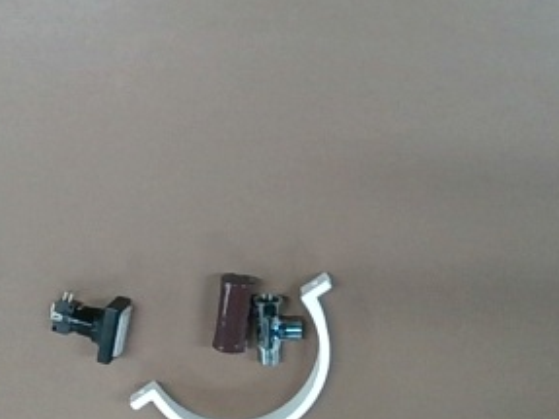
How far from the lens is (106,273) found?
624 millimetres

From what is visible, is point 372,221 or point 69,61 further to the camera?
point 372,221

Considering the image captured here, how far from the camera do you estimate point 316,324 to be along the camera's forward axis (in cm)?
62.0

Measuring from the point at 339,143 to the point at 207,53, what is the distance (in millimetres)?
127

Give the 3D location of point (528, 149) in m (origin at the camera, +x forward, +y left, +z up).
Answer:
(0.625, -0.197, 0.048)

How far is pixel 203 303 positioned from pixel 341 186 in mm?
151

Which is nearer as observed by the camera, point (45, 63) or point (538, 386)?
point (45, 63)

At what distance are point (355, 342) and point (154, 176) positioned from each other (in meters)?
0.219

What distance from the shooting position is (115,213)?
0.614 m

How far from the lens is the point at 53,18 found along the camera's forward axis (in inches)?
22.85

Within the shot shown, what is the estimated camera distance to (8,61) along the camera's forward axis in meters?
0.585

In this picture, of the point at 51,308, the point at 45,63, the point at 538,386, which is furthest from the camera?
the point at 538,386

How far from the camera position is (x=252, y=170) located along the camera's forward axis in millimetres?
614

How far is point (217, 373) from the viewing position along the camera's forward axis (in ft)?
2.124

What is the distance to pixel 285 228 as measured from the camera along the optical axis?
2.052 ft

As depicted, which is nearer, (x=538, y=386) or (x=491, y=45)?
(x=491, y=45)

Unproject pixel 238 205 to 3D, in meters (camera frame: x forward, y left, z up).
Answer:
(0.619, 0.035, 0.003)

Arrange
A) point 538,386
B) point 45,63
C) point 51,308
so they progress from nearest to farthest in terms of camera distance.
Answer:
point 45,63 → point 51,308 → point 538,386

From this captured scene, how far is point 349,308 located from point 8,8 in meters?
0.369

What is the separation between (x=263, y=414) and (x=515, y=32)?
1.227ft

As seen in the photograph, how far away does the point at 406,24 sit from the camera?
0.599m

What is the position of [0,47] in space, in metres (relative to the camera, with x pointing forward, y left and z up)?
(0.582, 0.222, 0.129)

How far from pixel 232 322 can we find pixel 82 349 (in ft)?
0.447
